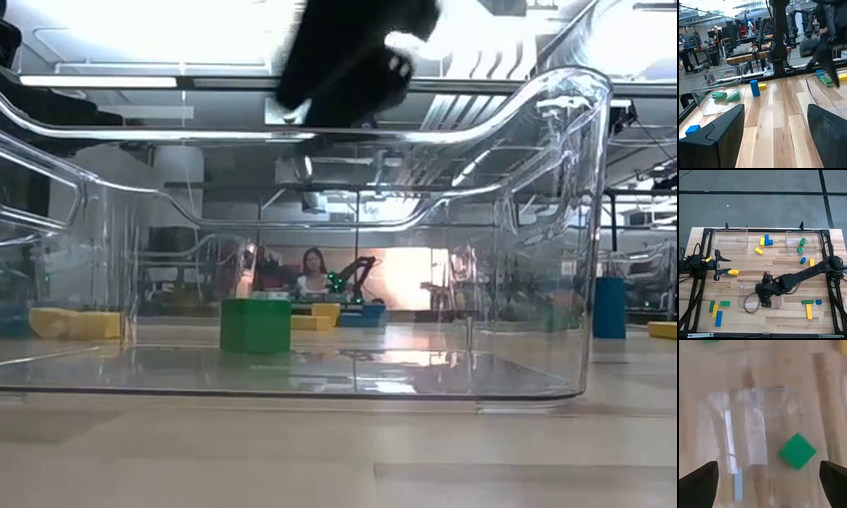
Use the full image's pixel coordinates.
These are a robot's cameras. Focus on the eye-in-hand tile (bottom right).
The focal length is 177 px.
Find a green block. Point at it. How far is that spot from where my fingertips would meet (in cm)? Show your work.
Where the fingertips would meet: pixel (771, 468), depth ~ 10.9 cm
Green block: pixel (798, 450), depth ~ 19.1 cm
Ahead = object depth - fingertip depth = 19.1 - 10.9 = 8.2 cm
Right of the fingertips ~ 3.6 cm
Down from the fingertips ~ -0.5 cm
Straight-line distance = sqrt(ahead**2 + right**2 + down**2) = sqrt(8.2**2 + 3.6**2 + (-0.5)**2) = 9.0 cm
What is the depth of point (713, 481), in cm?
9.6
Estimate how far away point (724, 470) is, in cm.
22.0
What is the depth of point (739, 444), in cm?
22.6
